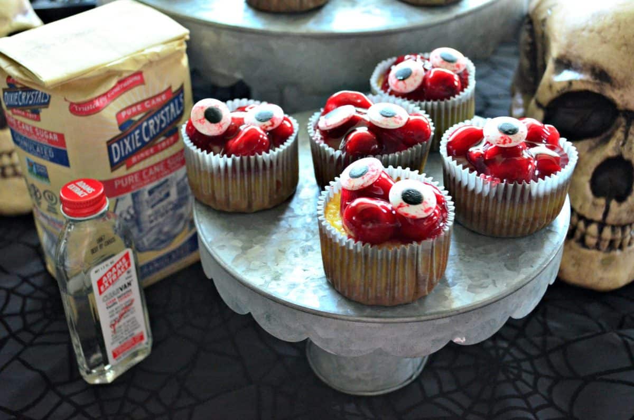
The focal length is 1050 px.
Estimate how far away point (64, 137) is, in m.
0.65
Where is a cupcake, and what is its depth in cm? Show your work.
Location: (383, 233)
Opposite edges: (370, 157), (397, 303)
Span in the image = √((397 − 370)² + (303 − 157)²) = 148 px
Physical span ≈ 7.6 cm
Depth = focal length × physical span / span in the image = 1050 × 7.6 / 148 = 53.9 cm
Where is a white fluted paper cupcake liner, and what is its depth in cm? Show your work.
Location: (383, 260)
Opposite edges: (322, 253), (446, 261)
Span in the image = √((446 − 322)² + (261 − 253)²) = 124 px
Physical span ≈ 6.4 cm
Depth = focal length × physical span / span in the image = 1050 × 6.4 / 124 = 54.2 cm
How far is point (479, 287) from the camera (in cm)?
55.7
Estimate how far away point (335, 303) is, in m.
0.55
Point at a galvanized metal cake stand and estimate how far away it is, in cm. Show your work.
Location: (352, 328)
Opposite edges: (205, 270), (534, 303)
Span in the image = √((534 − 205)² + (303 − 270)²) = 331 px
Physical span ≈ 18.0 cm
Depth = focal length × physical span / span in the image = 1050 × 18.0 / 331 = 57.1 cm
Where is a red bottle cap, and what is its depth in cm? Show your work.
Location: (82, 198)
Opposite edges: (60, 201), (105, 195)
Span in the image = √((105 − 60)² + (201 − 195)²) = 45 px
Physical span ≈ 2.6 cm
Depth = focal length × physical span / span in the image = 1050 × 2.6 / 45 = 60.7 cm
